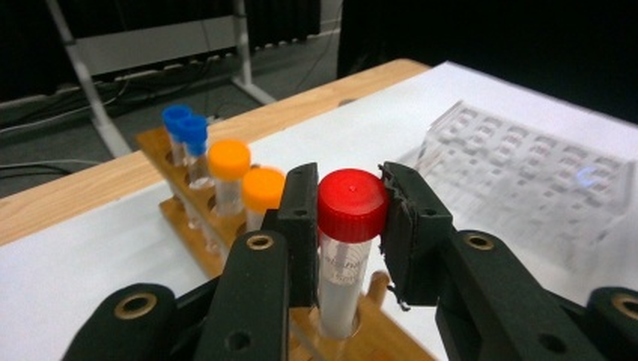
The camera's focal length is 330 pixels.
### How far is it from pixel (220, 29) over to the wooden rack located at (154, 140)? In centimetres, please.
About 161.2cm

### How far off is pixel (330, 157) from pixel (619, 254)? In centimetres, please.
About 28.4cm

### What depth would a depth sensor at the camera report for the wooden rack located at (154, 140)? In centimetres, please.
About 23.8cm

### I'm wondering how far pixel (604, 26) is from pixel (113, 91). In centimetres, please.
About 203.0cm

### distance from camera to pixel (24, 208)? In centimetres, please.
About 32.0cm

